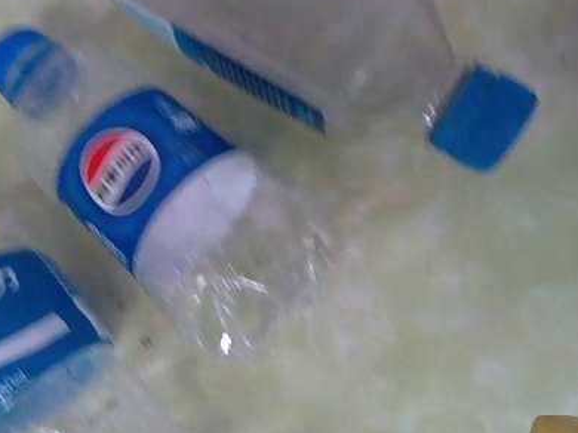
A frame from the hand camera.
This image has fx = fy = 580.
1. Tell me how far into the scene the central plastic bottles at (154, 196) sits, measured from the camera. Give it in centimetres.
17.3 centimetres.
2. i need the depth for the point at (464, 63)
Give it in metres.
0.227 metres.
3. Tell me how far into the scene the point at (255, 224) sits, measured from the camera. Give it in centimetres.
17.4 centimetres.
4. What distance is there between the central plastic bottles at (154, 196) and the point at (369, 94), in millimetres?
73 millimetres.
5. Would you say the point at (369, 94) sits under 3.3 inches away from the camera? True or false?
False.
